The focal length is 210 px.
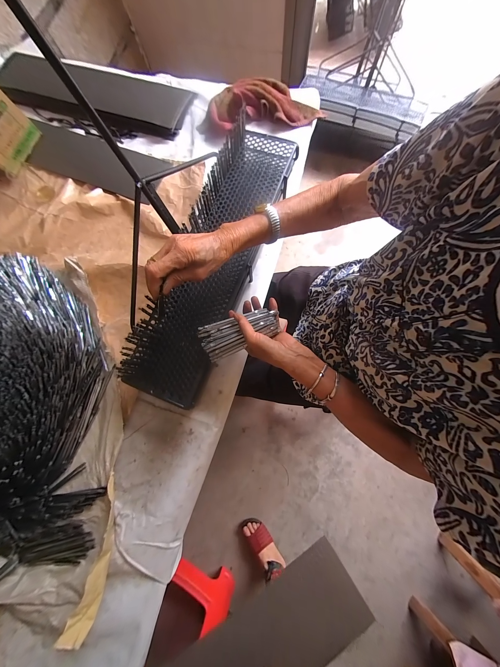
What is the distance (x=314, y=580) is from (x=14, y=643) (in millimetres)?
576

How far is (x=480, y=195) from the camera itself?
0.17 metres

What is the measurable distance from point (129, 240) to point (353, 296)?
1.841 feet

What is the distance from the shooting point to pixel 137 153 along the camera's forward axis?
0.63 metres

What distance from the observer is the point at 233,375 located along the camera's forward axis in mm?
485

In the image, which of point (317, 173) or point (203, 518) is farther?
point (317, 173)

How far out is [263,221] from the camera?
34.1 cm

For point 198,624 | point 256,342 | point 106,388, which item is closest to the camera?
point 256,342

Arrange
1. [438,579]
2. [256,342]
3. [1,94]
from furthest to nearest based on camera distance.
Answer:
[438,579]
[1,94]
[256,342]

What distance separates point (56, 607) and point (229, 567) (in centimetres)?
77.4

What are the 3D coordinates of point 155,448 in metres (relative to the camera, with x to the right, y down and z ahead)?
(-0.206, 0.250, 0.461)

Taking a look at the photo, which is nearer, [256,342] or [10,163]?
[256,342]

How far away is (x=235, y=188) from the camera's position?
467mm

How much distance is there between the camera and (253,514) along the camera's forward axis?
3.098ft

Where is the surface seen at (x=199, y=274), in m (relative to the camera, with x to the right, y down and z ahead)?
(-0.076, -0.087, 0.316)

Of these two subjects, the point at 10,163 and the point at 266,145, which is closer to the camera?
the point at 266,145

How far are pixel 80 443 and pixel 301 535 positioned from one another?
38.12 inches

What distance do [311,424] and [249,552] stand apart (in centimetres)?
59.3

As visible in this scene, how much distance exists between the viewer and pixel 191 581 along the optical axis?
80.6 cm

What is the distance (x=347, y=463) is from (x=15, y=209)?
1.52 m

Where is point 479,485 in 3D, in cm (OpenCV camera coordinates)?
(20.1, 13.3, 18.6)

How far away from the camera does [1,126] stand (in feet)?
1.82

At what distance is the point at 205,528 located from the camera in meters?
0.90
